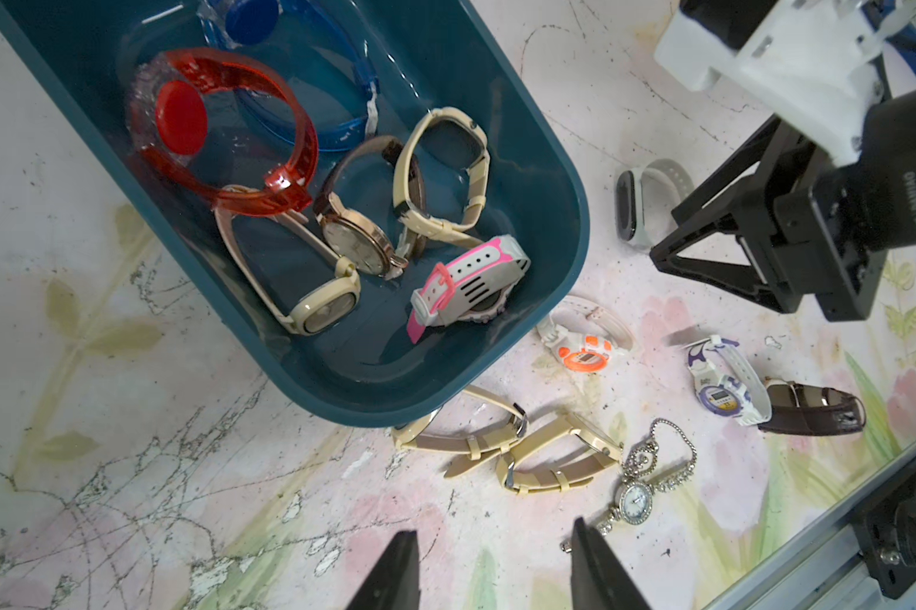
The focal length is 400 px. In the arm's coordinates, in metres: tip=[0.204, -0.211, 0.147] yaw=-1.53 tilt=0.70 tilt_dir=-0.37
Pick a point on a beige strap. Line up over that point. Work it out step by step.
Beige strap: at (576, 474)
Spot straight below the gripper: (419, 465)
Gap right in the picture ≈ 0.092 m
Gap up in the picture ≈ -0.007 m
Picture right, in the arm's axes = (cos(yaw), sin(yaw)) = (cos(-1.53), sin(-1.53)) = (0.041, -0.999)
Picture up, in the arm's axes = (-sin(yaw), cos(yaw)) = (0.999, 0.041)
Move = gap right × picture right + gap up × picture up = 0.092 × (0.041, -0.999) + (-0.007) × (0.999, 0.041) = (-0.003, -0.092) m
Goal = tip + move = (0.204, -0.211) + (-0.003, -0.092) = (0.201, -0.303) m
Length of the move = √((-0.003)² + (-0.092)²) = 0.092 m
Lined up to begin with (within 0.02 m)? 0.092 ≥ 0.02, so no
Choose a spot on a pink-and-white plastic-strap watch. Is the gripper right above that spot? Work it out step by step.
Pink-and-white plastic-strap watch: at (467, 288)
Spot straight below the gripper: (419, 465)
Gap right in the picture ≈ 0.017 m
Gap up in the picture ≈ 0.087 m
Picture right, in the arm's axes = (cos(yaw), sin(yaw)) = (cos(-1.53), sin(-1.53)) = (0.041, -0.999)
Picture up, in the arm's axes = (-sin(yaw), cos(yaw)) = (0.999, 0.041)
Move = gap right × picture right + gap up × picture up = 0.017 × (0.041, -0.999) + 0.087 × (0.999, 0.041) = (0.088, -0.013) m
Goal = tip + move = (0.204, -0.211) + (0.088, -0.013) = (0.292, -0.224) m
Length of the move = √(0.088² + (-0.013)²) = 0.089 m
Lined up (within 0.02 m)? 0.089 ≥ 0.02, so no
